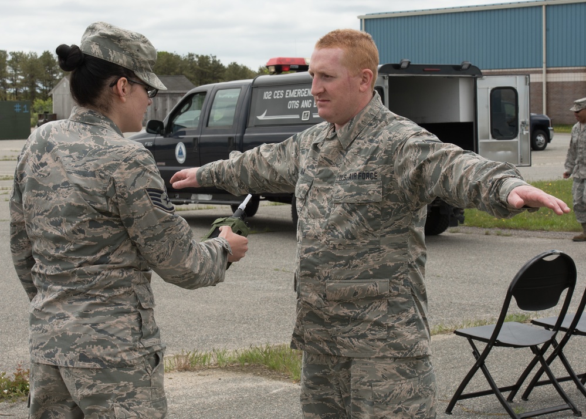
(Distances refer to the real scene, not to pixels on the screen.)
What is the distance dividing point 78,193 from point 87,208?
0.05 m

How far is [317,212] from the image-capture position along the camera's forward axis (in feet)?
9.22

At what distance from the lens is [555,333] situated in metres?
4.07

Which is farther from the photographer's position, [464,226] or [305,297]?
[464,226]

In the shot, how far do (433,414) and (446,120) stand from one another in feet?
28.2

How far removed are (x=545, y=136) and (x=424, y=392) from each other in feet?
88.0

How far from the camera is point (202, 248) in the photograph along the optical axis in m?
2.57

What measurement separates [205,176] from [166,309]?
341 cm

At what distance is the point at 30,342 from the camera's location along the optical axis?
2438mm

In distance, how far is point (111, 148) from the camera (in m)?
2.35

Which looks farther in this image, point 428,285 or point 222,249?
point 428,285

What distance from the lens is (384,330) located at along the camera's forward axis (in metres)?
2.69

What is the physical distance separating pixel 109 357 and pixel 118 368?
0.05 meters

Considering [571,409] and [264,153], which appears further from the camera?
[571,409]

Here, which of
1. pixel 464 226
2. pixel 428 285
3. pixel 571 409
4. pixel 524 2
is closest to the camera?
pixel 571 409

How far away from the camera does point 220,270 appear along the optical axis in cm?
265

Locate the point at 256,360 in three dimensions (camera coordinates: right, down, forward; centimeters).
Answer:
(-25, 102, 490)

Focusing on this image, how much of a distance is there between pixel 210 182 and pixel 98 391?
4.33 ft

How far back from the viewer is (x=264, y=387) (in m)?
4.54

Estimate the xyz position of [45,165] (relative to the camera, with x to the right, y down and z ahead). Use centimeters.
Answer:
(-82, -14, 239)

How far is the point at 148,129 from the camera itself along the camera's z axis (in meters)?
11.2

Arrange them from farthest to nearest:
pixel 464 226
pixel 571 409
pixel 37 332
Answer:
pixel 464 226, pixel 571 409, pixel 37 332

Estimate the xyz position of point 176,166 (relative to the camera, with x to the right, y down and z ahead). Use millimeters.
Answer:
(-1830, -667, 11367)
